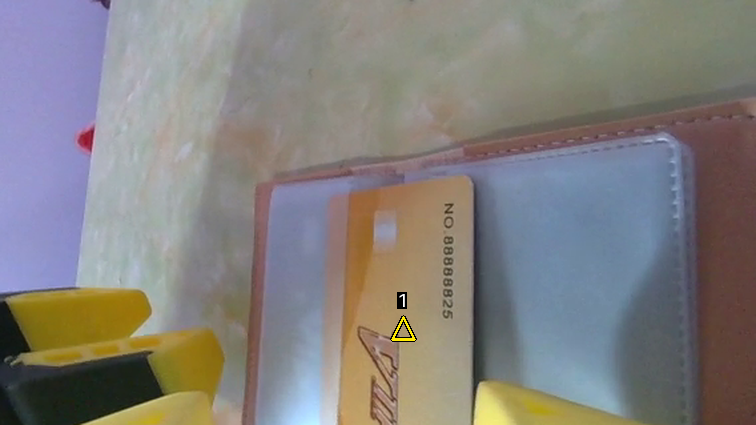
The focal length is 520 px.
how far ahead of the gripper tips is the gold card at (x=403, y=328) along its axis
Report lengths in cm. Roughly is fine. roughly 2 centimeters
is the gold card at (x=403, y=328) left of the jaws nope
